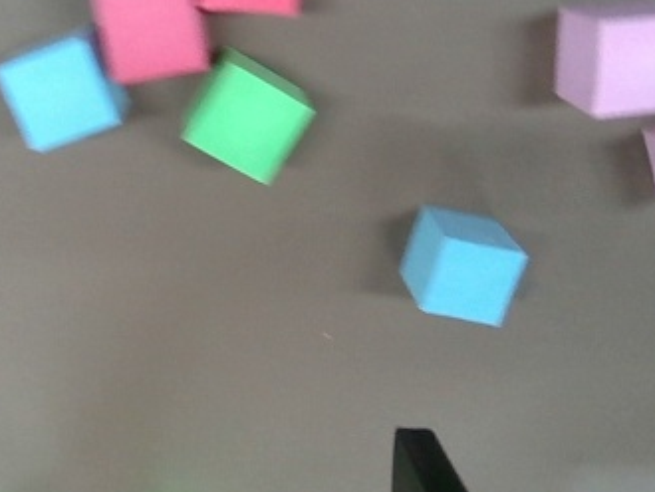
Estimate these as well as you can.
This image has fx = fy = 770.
Query: Is it untrue that the green block near (251,114) is not right of the light-blue cube near (461,262)?
Result: no
Query: If we keep only the pixel columns to the left of the light-blue cube near (461,262)'s center, is the green block near (251,114)'s center kept?
Result: yes
Query: Which is safer from a crop that removes the bottom part of the photo, the green block near (251,114) or the light-blue cube near (461,262)?
Result: the green block
